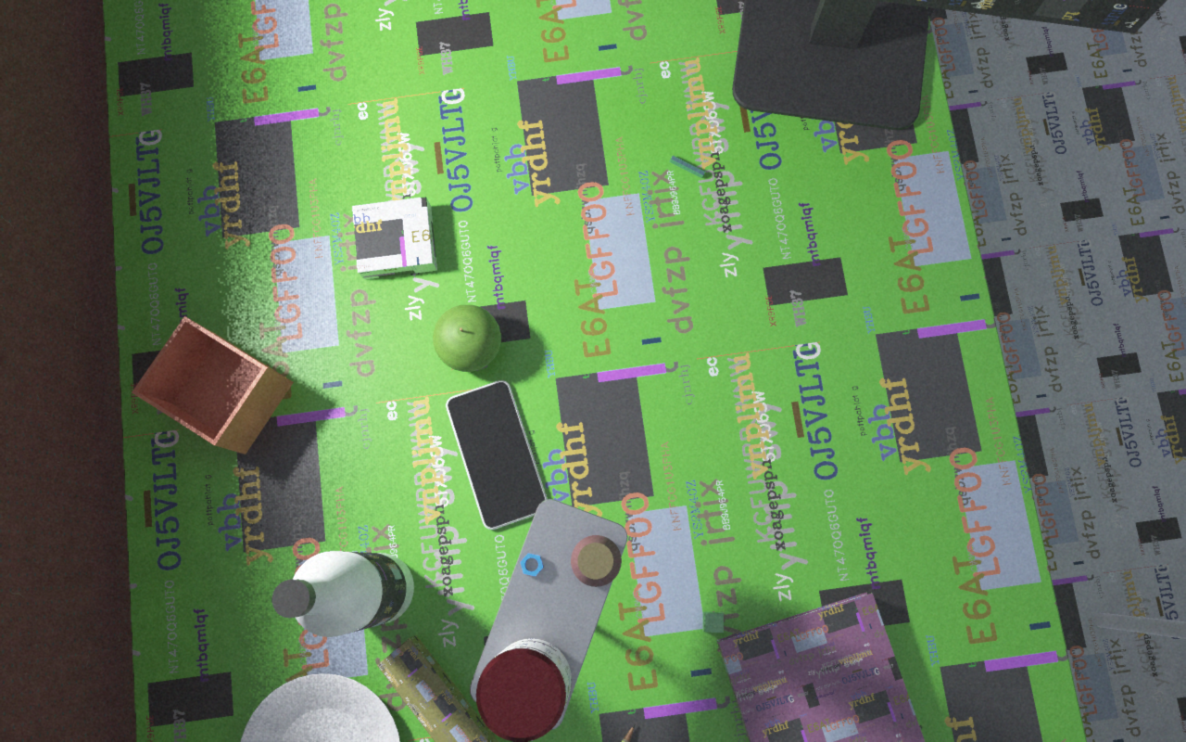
Question: camera to the can @ (x=523, y=690) distance pls
Roughly is fine. Use a full sentence.
Answer: The can @ (x=523, y=690) appears at a camera distance of 32in.

Question: camera to the nut @ (x=524, y=562) distance pls
Roughly is fine. Use a full sentence.
Answer: The nut @ (x=524, y=562) appears at a camera distance of 37in.

Question: camera to point (x=1010, y=640) distance pls
Roughly is fine. Use a full sentence.
Answer: Point (x=1010, y=640) appears at a camera distance of 42in.

Question: camera to point (x=713, y=25) distance pls
Roughly is fine. Use a full sentence.
Answer: Point (x=713, y=25) appears at a camera distance of 47in.

Question: camera to the box @ (x=394, y=237) distance pls
Roughly is fine. Use a full sentence.
Answer: The box @ (x=394, y=237) appears at a camera distance of 44in.

Question: camera to point (x=1107, y=148) distance pls
Roughly is fine. Use a full sentence.
Answer: Point (x=1107, y=148) appears at a camera distance of 84in.

Question: Point (x=356, y=690) is how far from the camera? Roughly is fine. Use a full sentence.
Answer: Point (x=356, y=690) has a depth from the camera of 41in.

